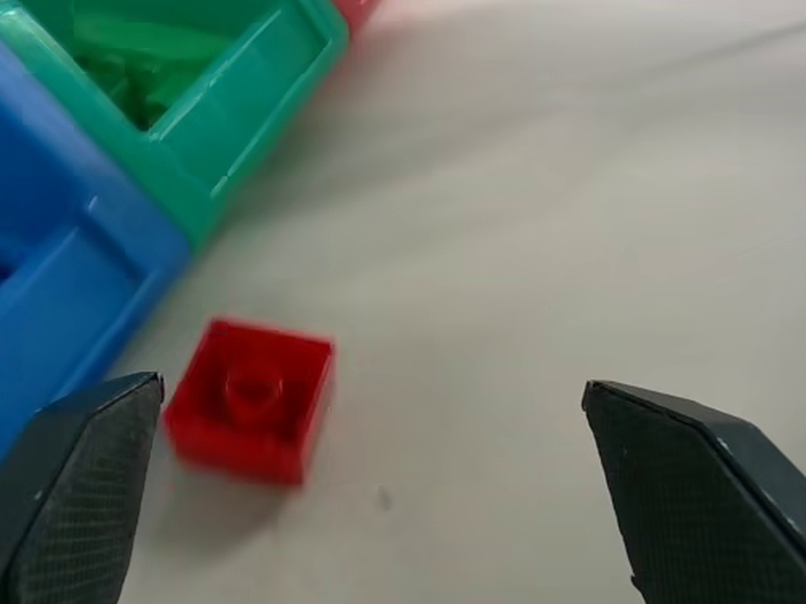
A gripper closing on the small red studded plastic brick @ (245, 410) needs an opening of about 1.4 inches.
